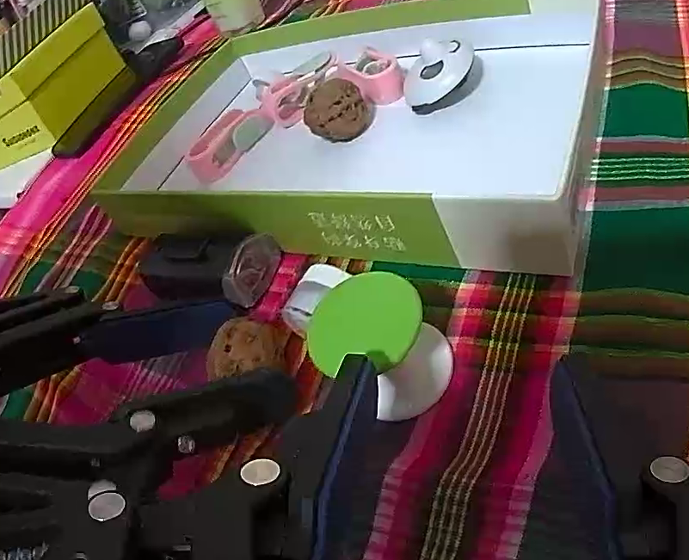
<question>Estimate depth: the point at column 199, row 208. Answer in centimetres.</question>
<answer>About 21.6 centimetres.</answer>
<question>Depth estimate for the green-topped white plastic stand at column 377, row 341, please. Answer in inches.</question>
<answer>5.3 inches or so.</answer>
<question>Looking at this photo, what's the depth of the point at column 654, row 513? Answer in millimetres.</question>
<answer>Maybe 65 millimetres.</answer>
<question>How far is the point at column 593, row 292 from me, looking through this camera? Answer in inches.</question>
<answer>It's roughly 5.8 inches from the lens.</answer>
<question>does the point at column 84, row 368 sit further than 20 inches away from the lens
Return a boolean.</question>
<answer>false</answer>
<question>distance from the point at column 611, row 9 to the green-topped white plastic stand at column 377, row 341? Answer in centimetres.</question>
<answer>Around 24.0 centimetres, point to point.</answer>
